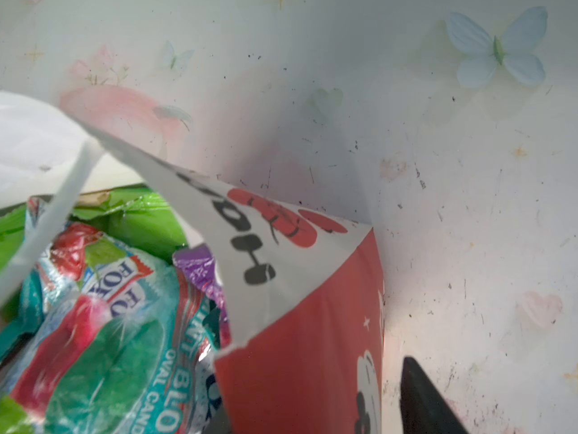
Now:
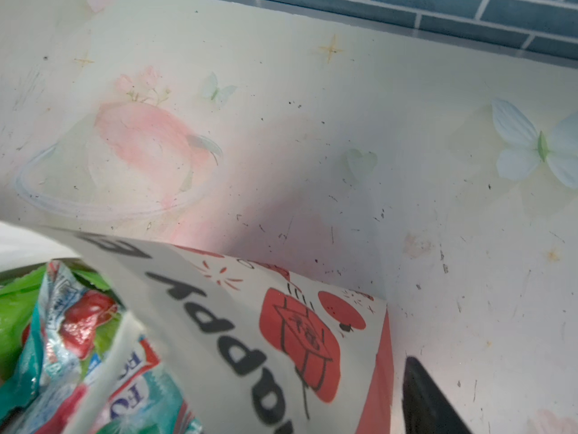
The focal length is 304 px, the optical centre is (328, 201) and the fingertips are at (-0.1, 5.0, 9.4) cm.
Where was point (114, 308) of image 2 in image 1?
[99, 234]
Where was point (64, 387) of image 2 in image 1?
[65, 303]
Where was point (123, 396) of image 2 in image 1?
[121, 298]
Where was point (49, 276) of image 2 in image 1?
[30, 211]
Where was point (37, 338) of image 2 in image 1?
[33, 274]
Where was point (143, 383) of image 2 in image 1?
[138, 288]
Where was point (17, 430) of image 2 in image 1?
[29, 346]
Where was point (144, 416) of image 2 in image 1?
[144, 313]
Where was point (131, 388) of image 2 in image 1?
[127, 292]
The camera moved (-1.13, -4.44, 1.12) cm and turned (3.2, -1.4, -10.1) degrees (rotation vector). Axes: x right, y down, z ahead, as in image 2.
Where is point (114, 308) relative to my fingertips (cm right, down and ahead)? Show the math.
Match in image 1: (99, 234)
Lens distortion: small
Corrected for the turn = (99, 234) rotated by (-3.2, 1.4, 10.1) degrees = (106, 211)
Shift in y = 211 − 308 = -97 px
Pixels from centre = 211 − 201 = 10 px
Depth = (focal length × move down − pixels from centre × move ahead) / shift = (304 × (-4.44) − 10 × 1.12) / (-97) = (-1349.76 − 11.2) / (-97) = -1360.96 / (-97) = 14.0 cm
Right of the camera ≈ -9.9 cm
Down from the camera ≈ 4.6 cm
Offset = (right, down, depth) − fingertips = (-9.9, 4.6, 14.0) − (-0.1, 5.0, 9.4) = (-9.8, -0.4, 4.6) cm
Would closing now pinch that exact spot? no
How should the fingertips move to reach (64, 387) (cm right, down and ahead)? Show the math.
Match in image 1: (65, 303)
Lens distortion: small
Corrected for the turn = (65, 303) rotated by (-3.2, 1.4, 10.1) degrees = (59, 272)
Shift in y = 272 − 387 = -115 px
Pixels from centre = 272 − 201 = 71 px
Depth = (focal length × move down − pixels from centre × move ahead) / shift = (304 × (-4.44) − 71 × 1.12) / (-115) = (-1349.76 − 79.52) / (-115) = -1429.28 / (-115) = 12.4 cm
Right of the camera ≈ -10.9 cm
Down from the camera ≈ 7.1 cm
Offset = (right, down, depth) − fingertips = (-10.9, 7.1, 12.4) − (-0.1, 5.0, 9.4) = (-10.8, 2.1, 3.0) cm
Would closing now pinch that exact spot? no
